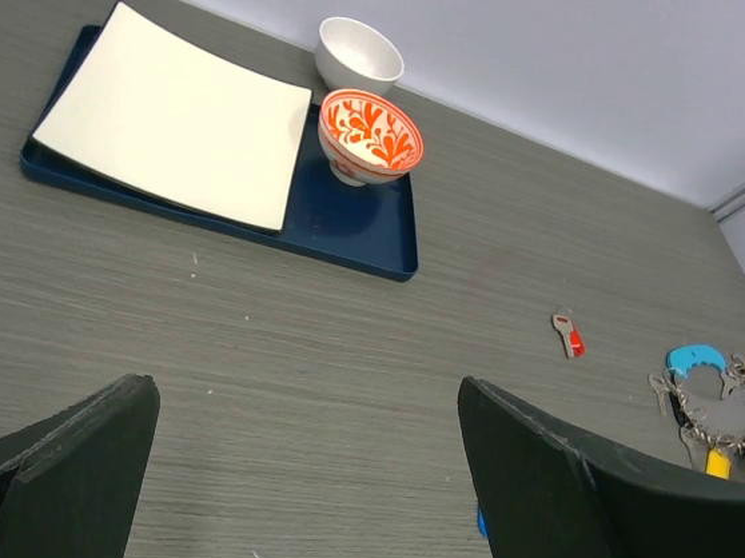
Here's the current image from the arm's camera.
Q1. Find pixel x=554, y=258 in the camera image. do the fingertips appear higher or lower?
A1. Lower

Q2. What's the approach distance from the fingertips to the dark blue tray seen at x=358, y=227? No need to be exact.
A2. 33 centimeters

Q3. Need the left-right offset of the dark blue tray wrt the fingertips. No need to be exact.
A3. Right by 5 centimeters

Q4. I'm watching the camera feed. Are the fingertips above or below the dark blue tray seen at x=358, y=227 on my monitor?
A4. Below

